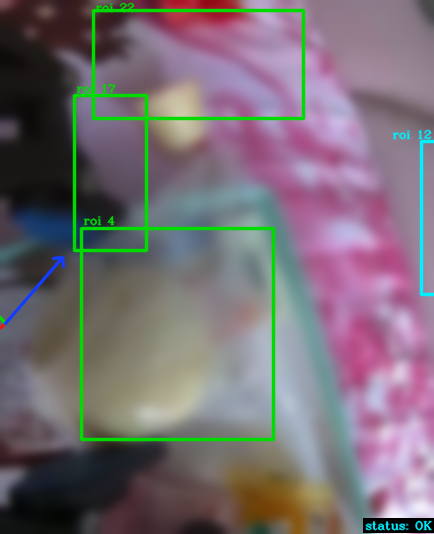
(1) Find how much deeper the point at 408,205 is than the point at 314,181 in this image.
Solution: 3.3 inches.
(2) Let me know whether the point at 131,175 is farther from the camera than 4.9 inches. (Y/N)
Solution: Y.
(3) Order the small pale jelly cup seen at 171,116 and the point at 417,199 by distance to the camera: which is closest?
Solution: The small pale jelly cup seen at 171,116.
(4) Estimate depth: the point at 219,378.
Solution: 3.9 inches.
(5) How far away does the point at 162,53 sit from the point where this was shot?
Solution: 8.6 inches.
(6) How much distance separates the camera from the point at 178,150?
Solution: 8.2 inches.
